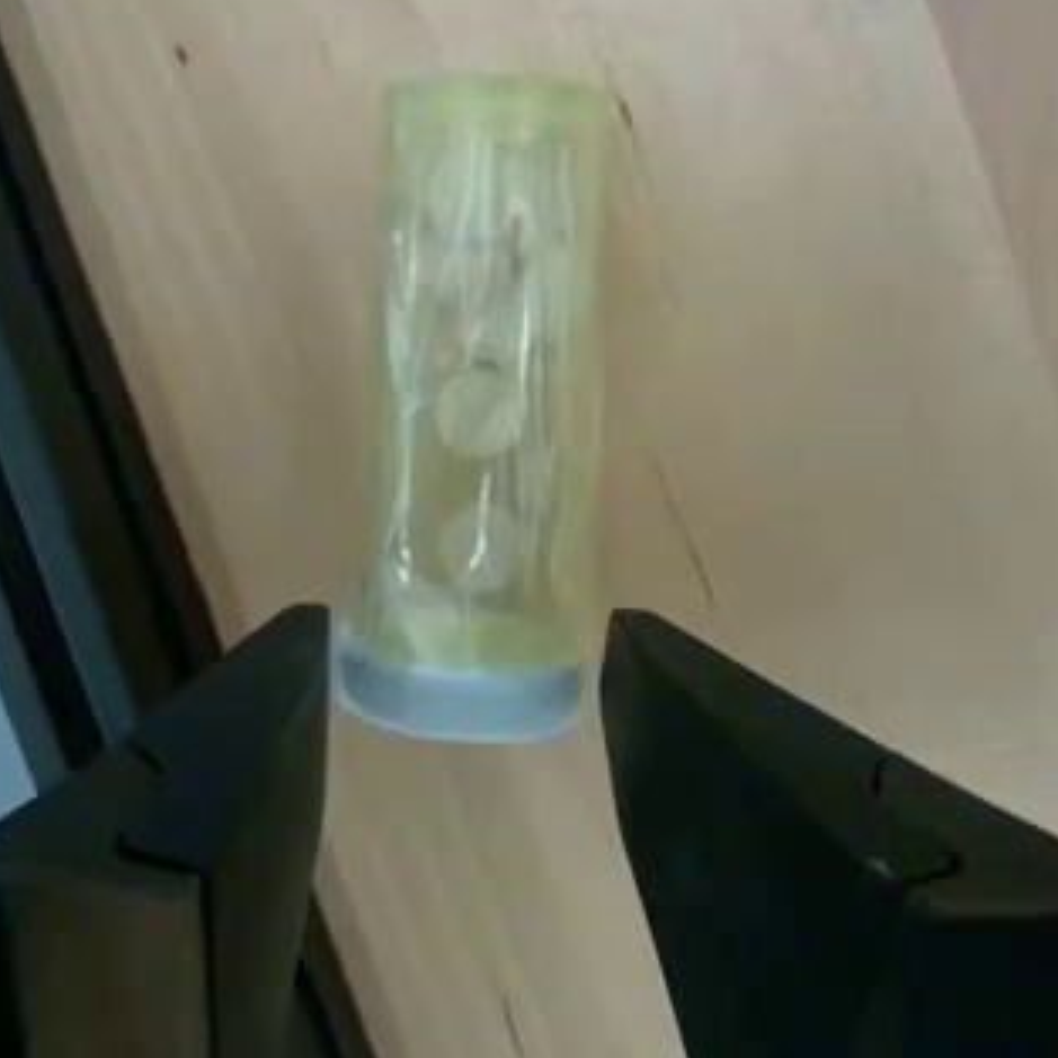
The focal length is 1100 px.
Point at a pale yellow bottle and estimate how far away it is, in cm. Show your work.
Position in the image: (471, 627)
Endpoints: (459, 739), (522, 80)
Size in pixels = sqrt((522 - 459)**2 + (739 - 80)**2) = 662 px
True size ~ 6.8 cm
Depth = focal length * true size / size in pixels = 1100 * 6.8 / 662 = 11.3 cm
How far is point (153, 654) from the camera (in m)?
0.134
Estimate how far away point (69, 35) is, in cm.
13.5
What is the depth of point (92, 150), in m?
0.137
